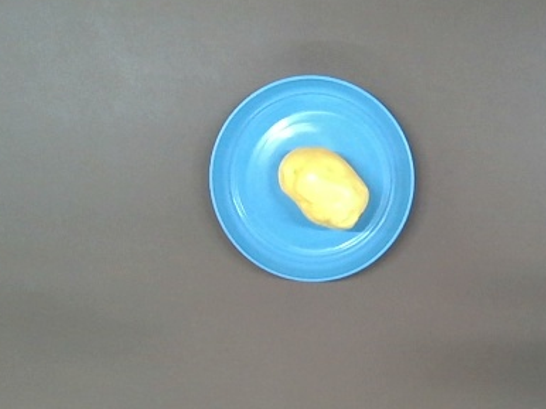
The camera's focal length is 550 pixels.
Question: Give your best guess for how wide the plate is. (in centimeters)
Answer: 19.8

